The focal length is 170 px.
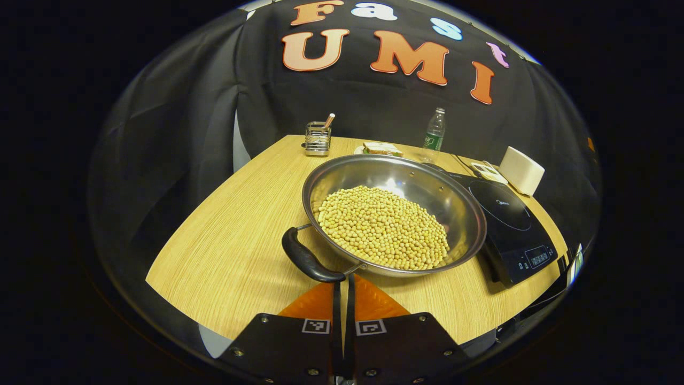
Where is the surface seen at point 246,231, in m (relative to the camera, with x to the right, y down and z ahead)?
(-0.152, 0.063, 0.234)

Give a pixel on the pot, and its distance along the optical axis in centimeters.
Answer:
(396,220), 26.0 centimeters

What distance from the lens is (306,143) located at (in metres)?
0.478

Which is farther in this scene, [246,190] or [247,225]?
[246,190]

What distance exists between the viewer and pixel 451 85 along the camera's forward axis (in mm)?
484

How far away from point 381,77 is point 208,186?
0.961 meters

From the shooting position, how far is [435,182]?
11.39 inches

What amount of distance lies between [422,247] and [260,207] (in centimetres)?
28.0

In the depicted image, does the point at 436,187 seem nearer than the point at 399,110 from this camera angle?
Yes

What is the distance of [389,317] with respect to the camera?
0.241 feet

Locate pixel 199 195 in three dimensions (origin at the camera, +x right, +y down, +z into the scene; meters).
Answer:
(-0.702, -0.002, 0.616)

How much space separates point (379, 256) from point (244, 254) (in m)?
0.184

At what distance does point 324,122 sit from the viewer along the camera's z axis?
456mm

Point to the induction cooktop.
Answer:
[508, 224]

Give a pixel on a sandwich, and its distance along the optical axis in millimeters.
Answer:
[381,148], 477 millimeters

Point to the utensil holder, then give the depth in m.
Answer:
[317,138], 0.464 m

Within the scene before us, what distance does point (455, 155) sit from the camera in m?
0.696

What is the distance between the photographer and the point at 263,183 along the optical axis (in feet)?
1.165

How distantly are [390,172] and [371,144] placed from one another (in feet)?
0.784

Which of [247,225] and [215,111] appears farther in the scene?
[215,111]

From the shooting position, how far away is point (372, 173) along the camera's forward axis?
32.1 cm
